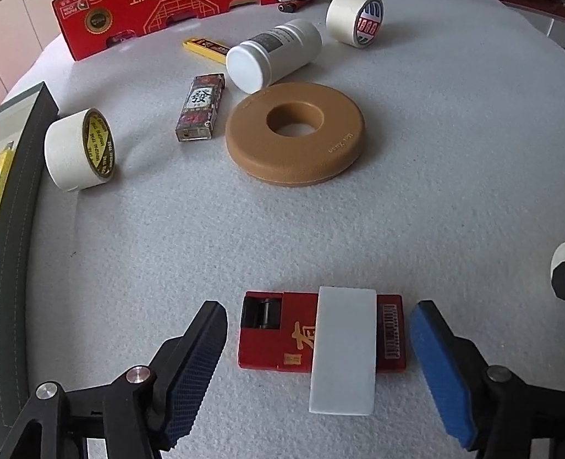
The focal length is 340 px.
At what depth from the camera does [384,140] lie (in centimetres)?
20.3

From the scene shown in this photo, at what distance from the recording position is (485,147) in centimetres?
19.7

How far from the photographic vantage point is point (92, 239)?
17.7 centimetres

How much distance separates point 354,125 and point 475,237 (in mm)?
94

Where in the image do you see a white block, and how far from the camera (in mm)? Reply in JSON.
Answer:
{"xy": [346, 341], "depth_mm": 115}

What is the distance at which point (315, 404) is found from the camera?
0.107 meters

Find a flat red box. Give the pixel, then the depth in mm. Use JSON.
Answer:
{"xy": [271, 341], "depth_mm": 132}

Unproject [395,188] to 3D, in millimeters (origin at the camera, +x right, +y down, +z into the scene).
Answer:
(63, -23, 182)

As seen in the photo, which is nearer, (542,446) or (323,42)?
(542,446)

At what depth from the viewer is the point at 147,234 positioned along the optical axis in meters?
0.177

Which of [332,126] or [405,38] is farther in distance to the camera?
[405,38]

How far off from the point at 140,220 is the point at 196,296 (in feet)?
0.200

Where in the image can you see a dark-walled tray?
(12, 231)

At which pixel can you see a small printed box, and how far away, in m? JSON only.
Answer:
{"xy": [199, 106], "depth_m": 0.217}

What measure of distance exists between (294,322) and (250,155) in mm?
92

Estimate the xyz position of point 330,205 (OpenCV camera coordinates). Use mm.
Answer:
(25, -13, 178)

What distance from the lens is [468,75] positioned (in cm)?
24.7

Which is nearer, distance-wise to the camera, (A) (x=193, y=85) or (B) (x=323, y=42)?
(A) (x=193, y=85)

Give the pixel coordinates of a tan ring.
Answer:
(296,137)

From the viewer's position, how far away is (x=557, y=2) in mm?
1202

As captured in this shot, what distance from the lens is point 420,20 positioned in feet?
1.031

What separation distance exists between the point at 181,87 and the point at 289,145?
134 millimetres
